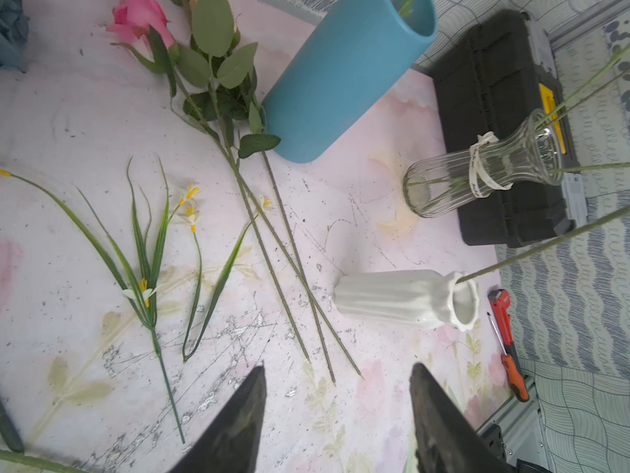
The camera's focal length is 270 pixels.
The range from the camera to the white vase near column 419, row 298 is 25.6 cm.
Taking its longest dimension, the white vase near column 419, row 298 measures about 17.8 cm.
